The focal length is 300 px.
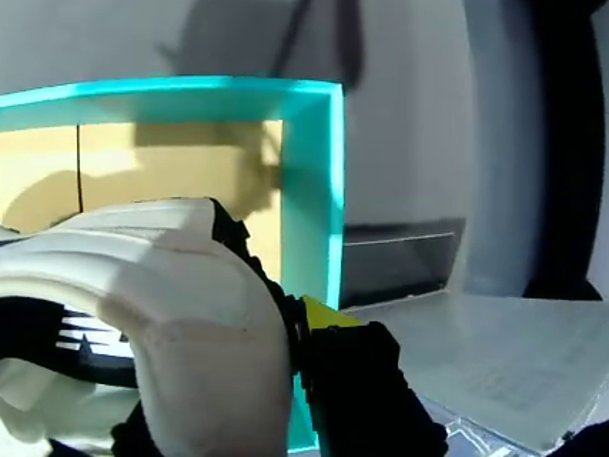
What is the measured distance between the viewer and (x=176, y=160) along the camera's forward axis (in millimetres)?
266

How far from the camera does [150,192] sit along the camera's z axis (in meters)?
0.266

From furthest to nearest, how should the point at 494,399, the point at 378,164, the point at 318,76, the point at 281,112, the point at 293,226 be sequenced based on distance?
the point at 378,164 → the point at 318,76 → the point at 293,226 → the point at 281,112 → the point at 494,399

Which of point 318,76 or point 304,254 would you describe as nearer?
point 304,254

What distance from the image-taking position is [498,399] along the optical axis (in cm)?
11.2

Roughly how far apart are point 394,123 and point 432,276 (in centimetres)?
21.4

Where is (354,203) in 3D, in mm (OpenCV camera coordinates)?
(55, -27, 331)

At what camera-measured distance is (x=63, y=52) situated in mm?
202

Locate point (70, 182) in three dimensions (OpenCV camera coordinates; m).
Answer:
(-0.238, -0.039, 0.238)

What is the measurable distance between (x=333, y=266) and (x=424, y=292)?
10.58 inches

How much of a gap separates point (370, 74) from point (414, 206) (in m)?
0.166

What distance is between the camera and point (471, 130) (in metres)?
0.360

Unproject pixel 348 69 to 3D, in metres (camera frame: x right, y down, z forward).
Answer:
(0.050, -0.171, 0.293)

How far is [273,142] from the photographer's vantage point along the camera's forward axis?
289 mm

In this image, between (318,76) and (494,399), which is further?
(318,76)

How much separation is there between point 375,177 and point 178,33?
0.265 m

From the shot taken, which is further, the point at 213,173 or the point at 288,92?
the point at 213,173

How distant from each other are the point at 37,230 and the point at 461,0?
64.1cm

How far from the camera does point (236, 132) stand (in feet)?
0.907

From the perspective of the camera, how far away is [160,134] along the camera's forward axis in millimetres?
256

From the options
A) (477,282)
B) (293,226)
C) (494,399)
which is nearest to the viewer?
(494,399)

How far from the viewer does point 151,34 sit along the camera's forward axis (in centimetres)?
22.9

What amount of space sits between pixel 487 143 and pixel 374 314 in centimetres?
29.3
